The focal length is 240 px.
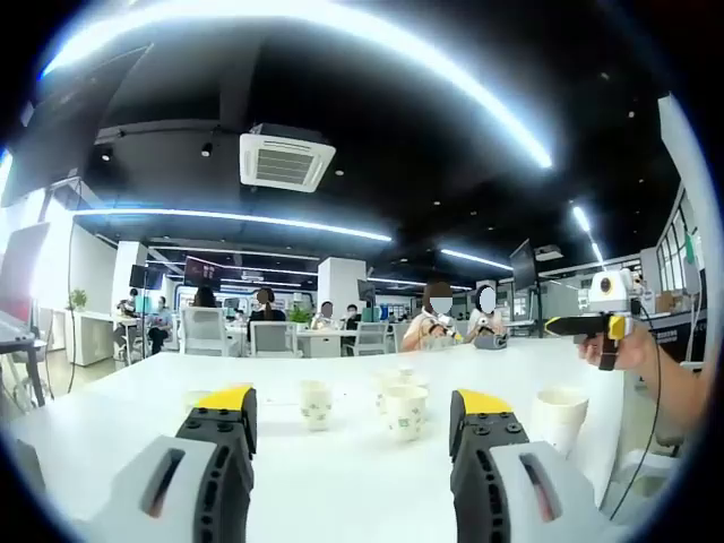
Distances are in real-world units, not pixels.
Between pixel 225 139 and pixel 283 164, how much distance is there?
29.25 inches

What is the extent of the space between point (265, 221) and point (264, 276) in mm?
2247

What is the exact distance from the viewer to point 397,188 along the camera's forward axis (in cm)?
295.8

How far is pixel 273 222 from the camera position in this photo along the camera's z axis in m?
3.765

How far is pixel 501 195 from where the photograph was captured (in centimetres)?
283.5

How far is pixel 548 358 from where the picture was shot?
2.539 feet

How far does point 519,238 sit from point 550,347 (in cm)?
411.8

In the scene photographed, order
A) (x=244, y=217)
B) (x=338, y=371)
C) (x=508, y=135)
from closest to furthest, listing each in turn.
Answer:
1. (x=338, y=371)
2. (x=508, y=135)
3. (x=244, y=217)

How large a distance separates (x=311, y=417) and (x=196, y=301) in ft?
7.093

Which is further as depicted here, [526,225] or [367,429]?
[526,225]

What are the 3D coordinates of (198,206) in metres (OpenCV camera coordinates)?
(-2.634, -1.286, 3.114)

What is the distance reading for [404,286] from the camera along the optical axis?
5.339 meters

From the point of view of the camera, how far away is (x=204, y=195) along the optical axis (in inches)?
111.61

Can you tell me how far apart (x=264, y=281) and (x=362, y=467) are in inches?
229.83

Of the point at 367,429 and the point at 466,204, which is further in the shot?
the point at 466,204

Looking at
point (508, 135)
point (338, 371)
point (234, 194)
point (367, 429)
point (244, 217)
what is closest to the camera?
point (367, 429)

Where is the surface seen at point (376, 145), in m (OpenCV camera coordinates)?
(0.175, -1.449, 2.175)

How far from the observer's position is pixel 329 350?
112.61 inches

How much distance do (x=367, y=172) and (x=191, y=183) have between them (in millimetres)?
2437

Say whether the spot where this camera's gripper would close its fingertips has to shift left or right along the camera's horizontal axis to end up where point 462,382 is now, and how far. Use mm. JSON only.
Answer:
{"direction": "right", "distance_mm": 316}

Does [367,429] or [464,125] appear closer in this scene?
[367,429]

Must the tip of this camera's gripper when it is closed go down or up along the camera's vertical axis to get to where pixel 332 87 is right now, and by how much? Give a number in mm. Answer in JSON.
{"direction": "up", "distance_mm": 1656}

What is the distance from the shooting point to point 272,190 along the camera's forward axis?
2.952 meters

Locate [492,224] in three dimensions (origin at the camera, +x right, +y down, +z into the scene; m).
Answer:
(2.416, -1.093, 3.744)

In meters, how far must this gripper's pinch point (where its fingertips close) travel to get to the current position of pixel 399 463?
0.236

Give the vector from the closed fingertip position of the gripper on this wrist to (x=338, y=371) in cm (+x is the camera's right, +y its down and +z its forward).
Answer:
(-7.4, 27.5, 73.1)

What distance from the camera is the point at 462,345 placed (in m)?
1.524
